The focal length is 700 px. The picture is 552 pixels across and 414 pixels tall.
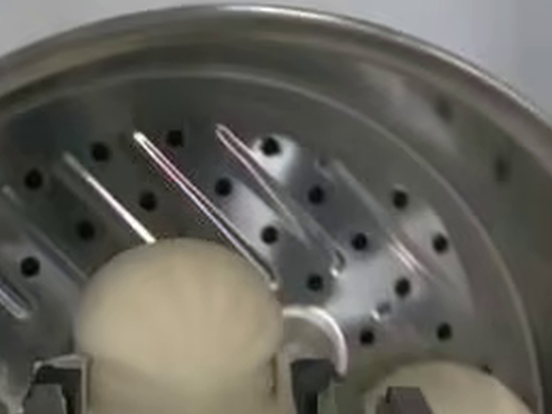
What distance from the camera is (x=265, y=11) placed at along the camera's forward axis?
7.28 inches

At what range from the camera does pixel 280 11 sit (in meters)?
0.187

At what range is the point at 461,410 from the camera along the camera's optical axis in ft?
0.836

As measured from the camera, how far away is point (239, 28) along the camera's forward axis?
0.189m

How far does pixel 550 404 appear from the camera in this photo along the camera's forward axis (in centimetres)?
29.1

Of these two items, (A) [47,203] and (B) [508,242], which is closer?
(A) [47,203]

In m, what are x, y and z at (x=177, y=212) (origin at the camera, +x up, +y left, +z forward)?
(-0.002, 0.036, 0.251)

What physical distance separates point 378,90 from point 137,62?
0.278ft

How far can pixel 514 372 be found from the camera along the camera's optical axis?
29.4 centimetres

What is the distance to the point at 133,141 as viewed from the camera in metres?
0.246

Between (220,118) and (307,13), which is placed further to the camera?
(220,118)

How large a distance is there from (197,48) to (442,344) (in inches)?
5.87

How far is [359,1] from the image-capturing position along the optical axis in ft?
1.430

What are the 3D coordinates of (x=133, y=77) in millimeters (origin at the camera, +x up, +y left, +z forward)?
(45, 50, 242)

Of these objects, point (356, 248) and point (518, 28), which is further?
point (518, 28)

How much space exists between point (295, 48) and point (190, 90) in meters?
0.045

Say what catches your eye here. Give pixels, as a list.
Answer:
- bun (180, 336)

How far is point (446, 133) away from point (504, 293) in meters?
0.069
